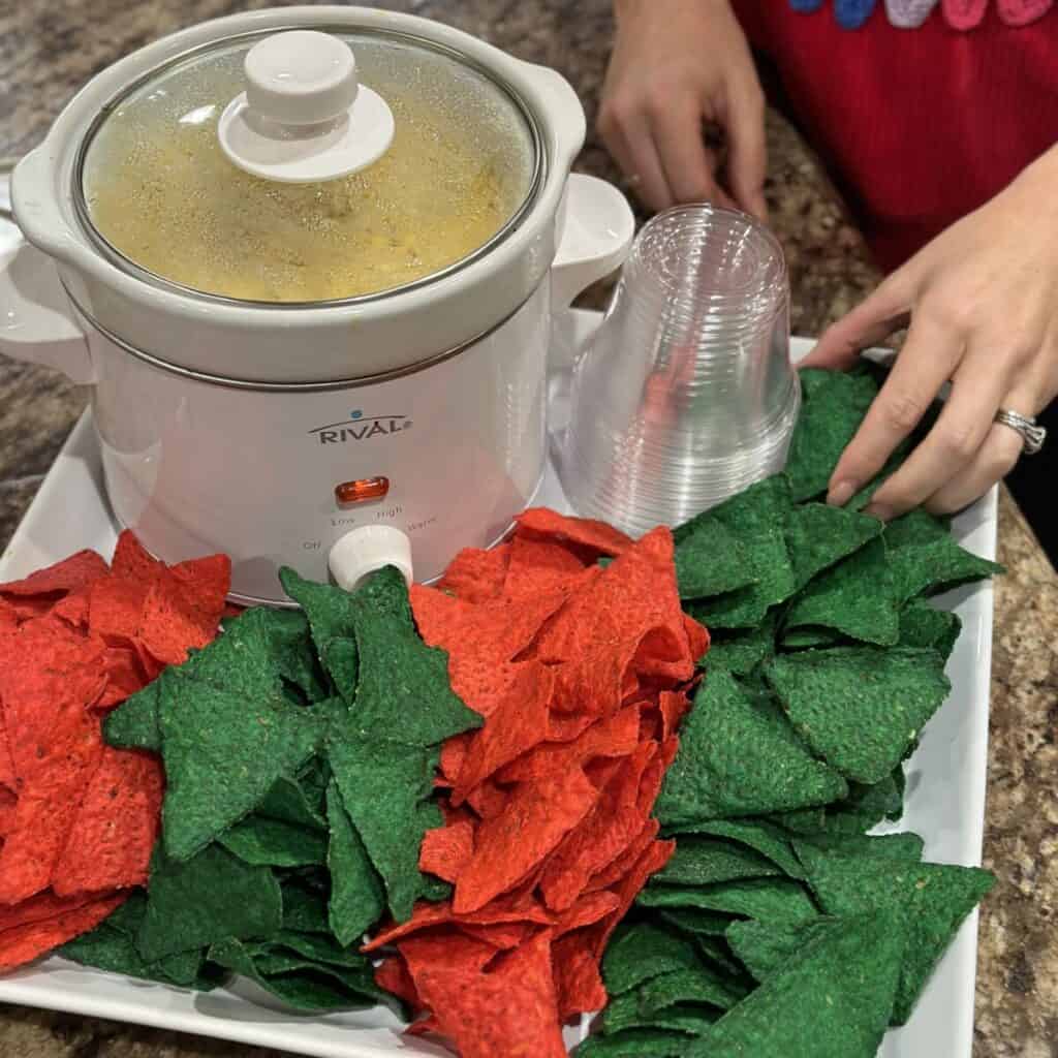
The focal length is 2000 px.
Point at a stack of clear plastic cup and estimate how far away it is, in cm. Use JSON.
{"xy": [684, 376], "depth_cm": 73.6}
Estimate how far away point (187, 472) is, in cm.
66.2
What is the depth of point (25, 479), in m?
0.793
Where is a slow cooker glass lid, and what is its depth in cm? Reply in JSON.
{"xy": [313, 222], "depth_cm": 62.2}
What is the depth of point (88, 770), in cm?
63.3
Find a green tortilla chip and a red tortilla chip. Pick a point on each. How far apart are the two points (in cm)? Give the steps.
Green tortilla chip: at (904, 904), depth ≈ 62.6 cm
Red tortilla chip: at (447, 915), depth ≈ 60.4 cm
Difference across the image ≈ 14.2 cm
Depth difference = 62.6 − 60.4 = 2.2 cm
Straight-line distance = √(difference across the image² + depth difference²) = √(14.2² + 2.2²) = 14.4 cm
